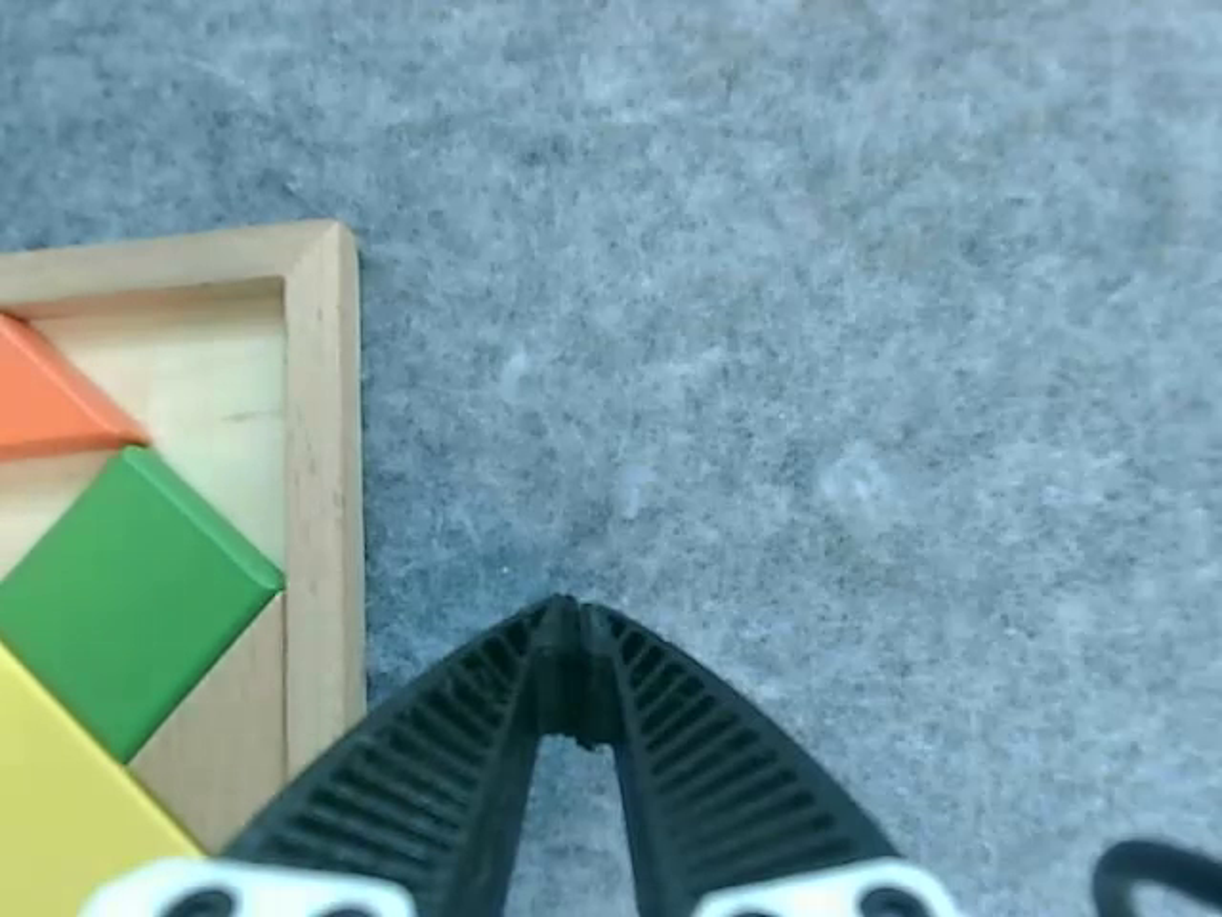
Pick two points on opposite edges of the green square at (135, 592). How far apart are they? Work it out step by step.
True span ~ 3.6 cm
Endpoints: (50, 689), (211, 507)
Apparent span = sqrt((211 - 50)**2 + (689 - 507)**2) = 243 px
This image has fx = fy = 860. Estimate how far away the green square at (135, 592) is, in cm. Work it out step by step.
Distance = focal length * true span / apparent span = 860 * 3.6 / 243 = 12.7 cm
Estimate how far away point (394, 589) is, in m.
0.140
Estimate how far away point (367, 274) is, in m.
0.149
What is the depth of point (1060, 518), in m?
0.133
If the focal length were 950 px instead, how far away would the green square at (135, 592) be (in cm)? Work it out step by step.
Distance = focal length * true span / apparent span = 950 * 3.6 / 243 = 14.1 cm
